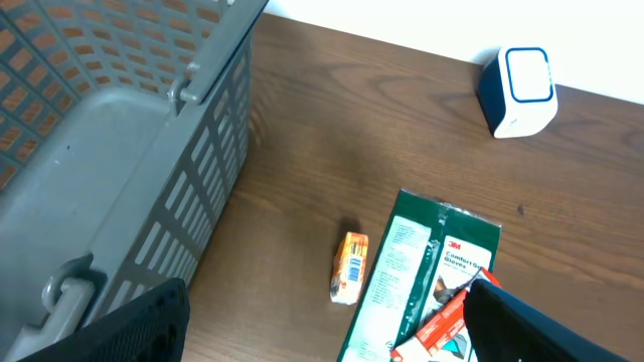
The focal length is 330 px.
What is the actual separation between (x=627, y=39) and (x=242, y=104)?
592 mm

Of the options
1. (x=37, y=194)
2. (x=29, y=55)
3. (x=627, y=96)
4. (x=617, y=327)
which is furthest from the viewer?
(x=627, y=96)

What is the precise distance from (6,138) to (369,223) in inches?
16.64

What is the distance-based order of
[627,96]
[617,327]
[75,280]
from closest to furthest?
[75,280] → [617,327] → [627,96]

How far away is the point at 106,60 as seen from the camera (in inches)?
15.73

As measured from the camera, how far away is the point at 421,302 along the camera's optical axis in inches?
15.22

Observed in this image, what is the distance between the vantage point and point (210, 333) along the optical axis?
14.36 inches

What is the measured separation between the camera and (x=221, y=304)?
37.9 cm

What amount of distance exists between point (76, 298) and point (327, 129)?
1.322ft

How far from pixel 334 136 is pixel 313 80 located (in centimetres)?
10.8

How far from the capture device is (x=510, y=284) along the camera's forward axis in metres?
0.427

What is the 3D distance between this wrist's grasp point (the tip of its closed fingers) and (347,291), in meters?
0.269

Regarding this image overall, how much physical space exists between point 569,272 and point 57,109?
2.285 ft

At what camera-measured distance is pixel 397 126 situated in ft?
1.673

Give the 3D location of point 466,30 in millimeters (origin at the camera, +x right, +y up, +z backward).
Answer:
(235, 249, -535)

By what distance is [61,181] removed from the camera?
0.386 meters

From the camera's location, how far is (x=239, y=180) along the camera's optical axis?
0.443 meters

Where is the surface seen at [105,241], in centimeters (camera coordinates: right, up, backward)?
(-9.2, -2.6, -13.7)

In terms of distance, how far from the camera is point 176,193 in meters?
0.216

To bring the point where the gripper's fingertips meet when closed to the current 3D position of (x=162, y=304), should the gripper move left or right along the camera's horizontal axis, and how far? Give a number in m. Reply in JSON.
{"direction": "left", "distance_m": 0.041}

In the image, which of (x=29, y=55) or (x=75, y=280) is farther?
(x=29, y=55)

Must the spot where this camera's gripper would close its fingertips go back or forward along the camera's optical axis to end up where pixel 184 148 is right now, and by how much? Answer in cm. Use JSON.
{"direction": "forward", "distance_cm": 7.0}

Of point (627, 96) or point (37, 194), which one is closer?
point (37, 194)

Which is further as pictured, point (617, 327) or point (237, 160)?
point (617, 327)

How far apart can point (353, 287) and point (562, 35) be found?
0.512 m

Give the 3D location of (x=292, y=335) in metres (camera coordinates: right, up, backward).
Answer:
(-0.036, -0.177, -0.373)

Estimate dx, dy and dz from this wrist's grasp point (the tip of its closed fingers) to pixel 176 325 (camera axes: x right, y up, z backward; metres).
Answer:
(-0.041, -0.007, 0.003)
